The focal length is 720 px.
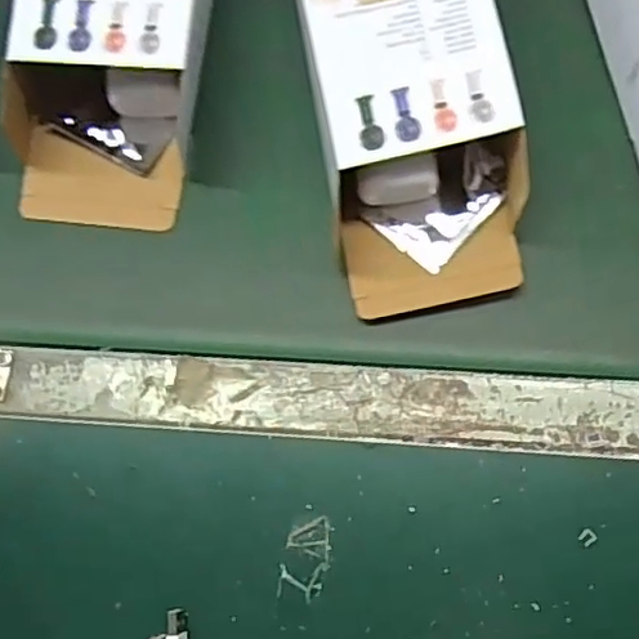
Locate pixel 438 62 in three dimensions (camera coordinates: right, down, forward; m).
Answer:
(0.065, -0.125, 0.407)

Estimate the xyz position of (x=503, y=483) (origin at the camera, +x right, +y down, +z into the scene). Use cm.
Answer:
(9.8, 8.8, 36.2)

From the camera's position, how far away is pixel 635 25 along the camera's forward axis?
0.413 meters

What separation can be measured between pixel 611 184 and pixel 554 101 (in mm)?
62

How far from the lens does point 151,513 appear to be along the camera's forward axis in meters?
0.383

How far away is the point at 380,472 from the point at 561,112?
238 mm

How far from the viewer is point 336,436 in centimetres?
38.9

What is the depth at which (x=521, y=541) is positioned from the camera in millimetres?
352

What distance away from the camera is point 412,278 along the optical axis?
16.42 inches

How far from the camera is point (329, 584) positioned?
358 mm

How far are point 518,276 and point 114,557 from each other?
10.60 inches

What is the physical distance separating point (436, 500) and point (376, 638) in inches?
3.10

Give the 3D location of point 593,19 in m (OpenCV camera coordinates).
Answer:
(0.164, -0.167, 0.459)

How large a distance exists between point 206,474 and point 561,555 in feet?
0.637

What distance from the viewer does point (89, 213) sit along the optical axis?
1.517 ft

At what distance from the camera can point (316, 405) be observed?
400 mm

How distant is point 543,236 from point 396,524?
0.190 meters

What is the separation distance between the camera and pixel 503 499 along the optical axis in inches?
14.16
